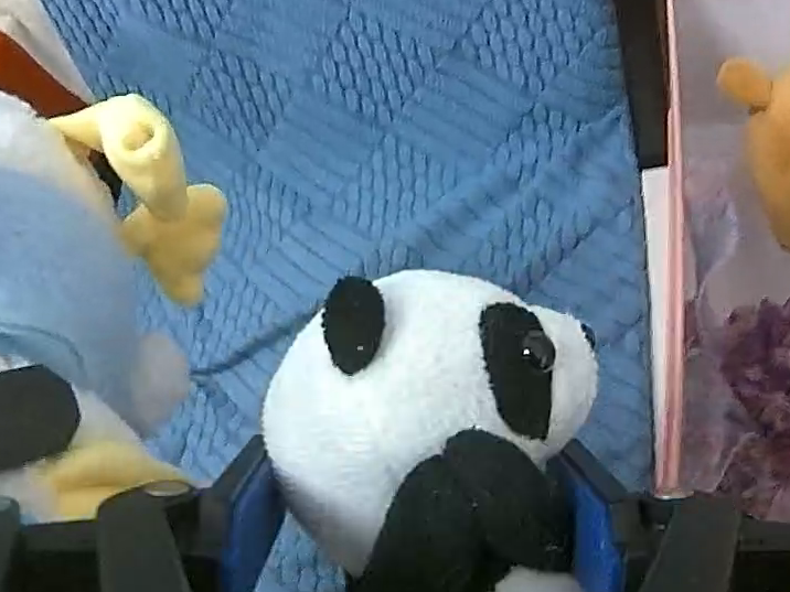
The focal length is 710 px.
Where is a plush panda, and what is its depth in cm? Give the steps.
Location: (419, 407)
Edges: (288, 506), (557, 479)
Size in the image = √((557 − 288)² + (506 − 479)²) = 270 px
Real size ≈ 4.7 cm
Distance = focal length × real size ÷ size in the image = 710 × 4.7 ÷ 270 = 12.4 cm
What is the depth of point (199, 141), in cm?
45.8
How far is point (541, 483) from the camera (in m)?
0.111
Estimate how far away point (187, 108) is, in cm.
44.0
